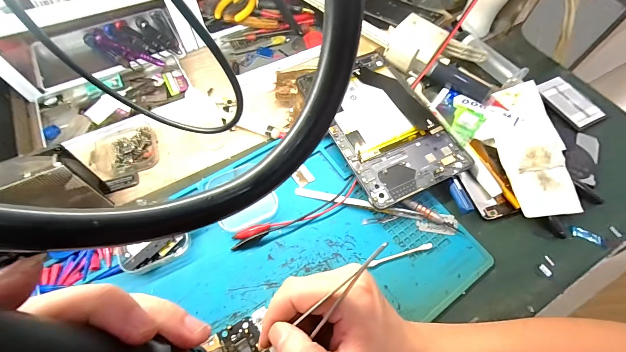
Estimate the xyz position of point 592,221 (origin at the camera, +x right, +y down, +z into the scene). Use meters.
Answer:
(0.301, 0.049, 0.316)

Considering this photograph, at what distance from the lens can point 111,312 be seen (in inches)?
4.49

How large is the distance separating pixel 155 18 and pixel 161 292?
15.68 inches

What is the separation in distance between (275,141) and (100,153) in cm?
20.0

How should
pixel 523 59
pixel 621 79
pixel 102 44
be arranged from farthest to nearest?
pixel 621 79
pixel 523 59
pixel 102 44

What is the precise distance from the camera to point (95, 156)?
0.346m

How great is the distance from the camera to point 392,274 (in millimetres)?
290

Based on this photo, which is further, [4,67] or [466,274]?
[4,67]

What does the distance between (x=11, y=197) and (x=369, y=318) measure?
0.279m

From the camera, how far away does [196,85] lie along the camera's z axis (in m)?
0.406

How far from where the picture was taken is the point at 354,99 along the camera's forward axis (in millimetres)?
376

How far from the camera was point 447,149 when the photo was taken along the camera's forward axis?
34.1 centimetres

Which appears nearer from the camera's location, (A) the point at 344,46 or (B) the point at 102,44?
(A) the point at 344,46

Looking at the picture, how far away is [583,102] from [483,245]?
0.269 metres

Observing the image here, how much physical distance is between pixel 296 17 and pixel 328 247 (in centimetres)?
35.0

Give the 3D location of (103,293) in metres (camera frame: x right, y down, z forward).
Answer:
(-0.081, 0.046, 0.117)

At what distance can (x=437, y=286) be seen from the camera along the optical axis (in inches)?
11.18

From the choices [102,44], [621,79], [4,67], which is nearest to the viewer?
[4,67]

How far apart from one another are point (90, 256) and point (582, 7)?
1.219 metres

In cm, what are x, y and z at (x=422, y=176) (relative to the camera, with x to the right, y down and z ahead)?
(11.9, 0.1, 32.4)

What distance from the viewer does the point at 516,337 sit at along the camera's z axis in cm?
22.9

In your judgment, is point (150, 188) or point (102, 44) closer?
point (150, 188)

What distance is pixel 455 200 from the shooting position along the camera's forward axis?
31.8 centimetres
